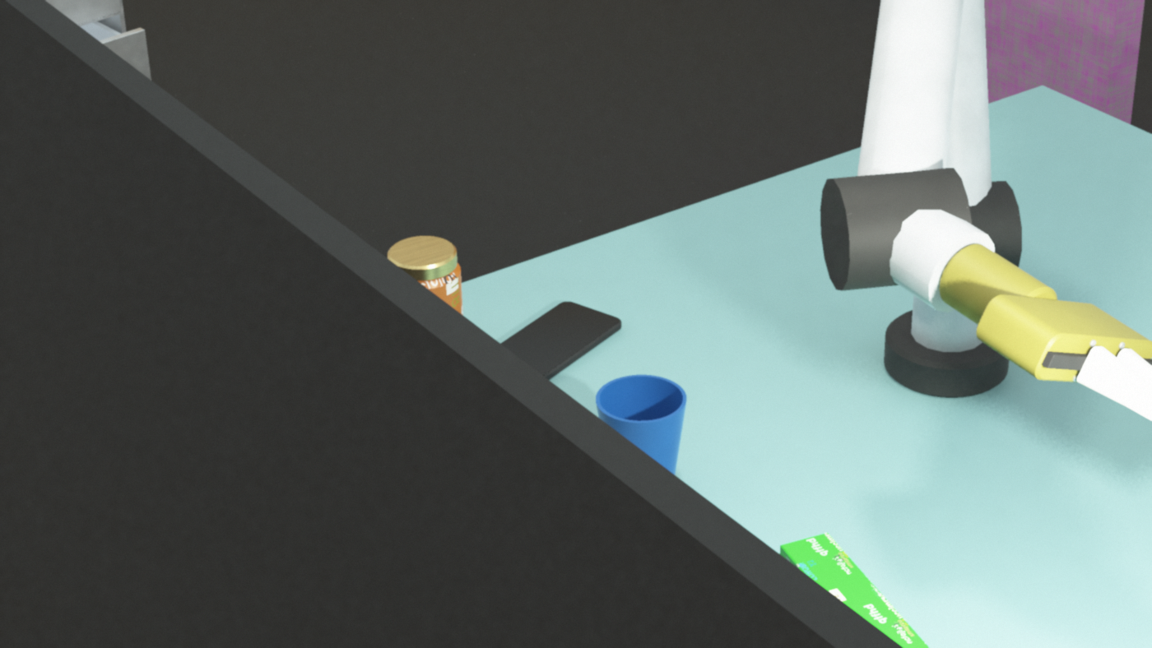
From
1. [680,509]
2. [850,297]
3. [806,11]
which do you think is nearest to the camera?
[680,509]

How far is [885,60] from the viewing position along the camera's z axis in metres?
1.654

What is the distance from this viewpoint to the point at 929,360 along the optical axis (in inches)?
73.91

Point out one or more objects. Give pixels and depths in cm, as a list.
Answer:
- phone [561,337]: 197.8 cm

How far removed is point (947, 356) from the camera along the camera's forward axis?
1882 mm

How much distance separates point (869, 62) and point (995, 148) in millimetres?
2221

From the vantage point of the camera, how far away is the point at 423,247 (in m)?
1.882

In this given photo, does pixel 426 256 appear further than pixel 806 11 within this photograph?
No

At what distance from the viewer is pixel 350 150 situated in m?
4.195

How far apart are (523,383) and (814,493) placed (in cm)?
84.9

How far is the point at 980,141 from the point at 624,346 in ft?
1.224

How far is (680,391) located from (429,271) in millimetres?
253

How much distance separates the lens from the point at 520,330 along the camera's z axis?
1.992 metres

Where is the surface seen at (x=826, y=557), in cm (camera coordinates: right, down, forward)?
(17.6, 16.4, 153.4)

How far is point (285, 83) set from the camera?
4.478 meters

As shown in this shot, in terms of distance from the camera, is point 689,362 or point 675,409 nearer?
point 675,409

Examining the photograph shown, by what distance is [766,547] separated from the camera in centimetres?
84.5

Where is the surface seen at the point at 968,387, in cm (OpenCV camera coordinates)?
(33.8, 5.5, 188.1)
